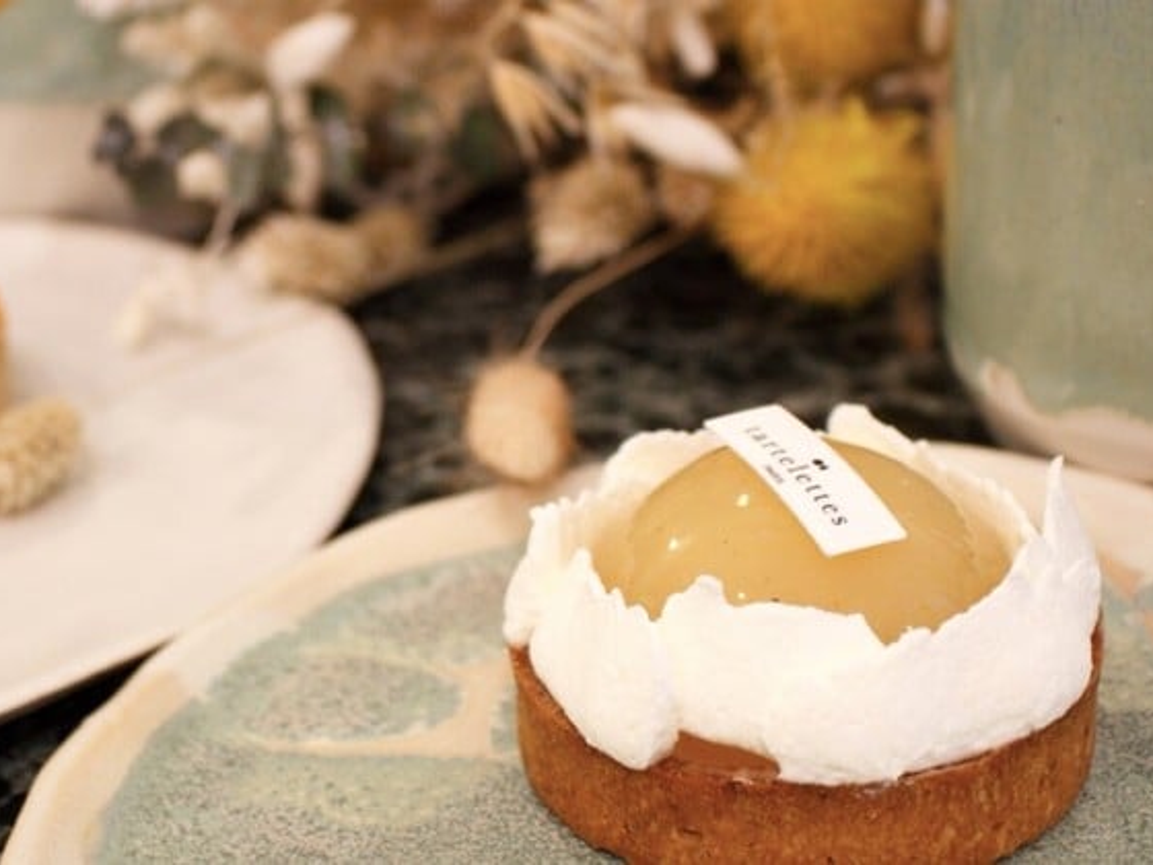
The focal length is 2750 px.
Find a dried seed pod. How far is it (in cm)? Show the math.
Position in the image: (307, 258)
Edges: (241, 244), (371, 270)
Span in pixels = √((371 − 241)² + (270 − 244)²) = 133 px
Physical span ≈ 2.6 cm
Depth = focal length × physical span ÷ span in pixels = 2750 × 2.6 ÷ 133 = 53.8 cm
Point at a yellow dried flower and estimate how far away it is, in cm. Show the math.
Position in the image: (830, 204)
Edges: (721, 244), (929, 167)
Span in pixels = √((929 − 721)² + (244 − 167)²) = 222 px
Physical span ≈ 3.9 cm
Depth = focal length × physical span ÷ span in pixels = 2750 × 3.9 ÷ 222 = 48.3 cm
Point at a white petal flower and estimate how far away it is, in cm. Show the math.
Position in the image: (678, 139)
Edges: (612, 110), (742, 165)
Span in pixels = √((742 − 612)² + (165 − 110)²) = 141 px
Physical span ≈ 2.4 cm
Depth = focal length × physical span ÷ span in pixels = 2750 × 2.4 ÷ 141 = 46.8 cm
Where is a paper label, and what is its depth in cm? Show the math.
Position in the image: (810, 478)
Edges: (734, 412), (890, 542)
Span in pixels = √((890 − 734)² + (542 − 412)²) = 203 px
Physical span ≈ 2.7 cm
Depth = focal length × physical span ÷ span in pixels = 2750 × 2.7 ÷ 203 = 36.6 cm
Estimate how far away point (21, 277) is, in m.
0.550
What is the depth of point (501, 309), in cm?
54.9
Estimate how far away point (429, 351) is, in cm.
53.2
